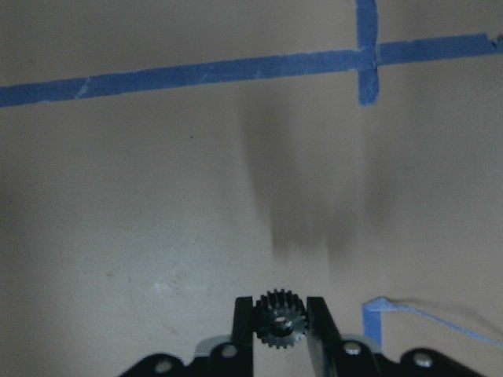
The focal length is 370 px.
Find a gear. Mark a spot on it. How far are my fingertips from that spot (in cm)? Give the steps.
Where the fingertips would meet: at (279, 320), depth ≈ 16.0 cm
Gear: at (281, 320), depth ≈ 15.1 cm
Forward = object depth - fingertip depth = 15.1 - 16.0 = -0.9 cm
Right of the fingertips ≈ 0.0 cm
Down from the fingertips ≈ -0.3 cm
Total distance = √(forward² + right² + down²) = √((-0.9)² + 0.0² + (-0.3)²) = 0.9 cm
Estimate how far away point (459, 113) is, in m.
0.18
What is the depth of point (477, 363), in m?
0.20
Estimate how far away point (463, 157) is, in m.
0.18
